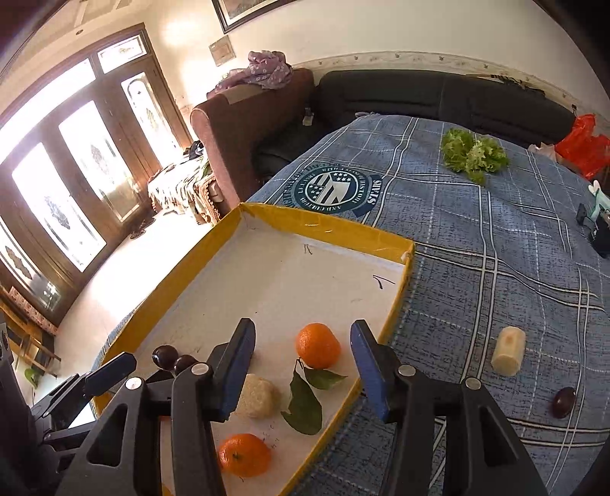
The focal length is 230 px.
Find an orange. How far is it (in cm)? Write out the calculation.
Location: (318, 347)
Edges: (303, 360), (332, 333)
Span in the image = sqrt((332 - 303)**2 + (360 - 333)**2) = 40 px
Real span ~ 3.0 cm
Depth = focal length * real span / span in the image = 230 * 3.0 / 40 = 17.2 cm
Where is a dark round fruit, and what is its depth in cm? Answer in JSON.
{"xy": [166, 355], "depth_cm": 19.2}
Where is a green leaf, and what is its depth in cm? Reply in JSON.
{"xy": [304, 416], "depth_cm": 15.1}
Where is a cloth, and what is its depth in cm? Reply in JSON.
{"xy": [503, 255], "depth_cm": 18.8}
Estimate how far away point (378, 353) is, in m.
0.086
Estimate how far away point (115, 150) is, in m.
1.889
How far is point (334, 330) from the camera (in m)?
0.200
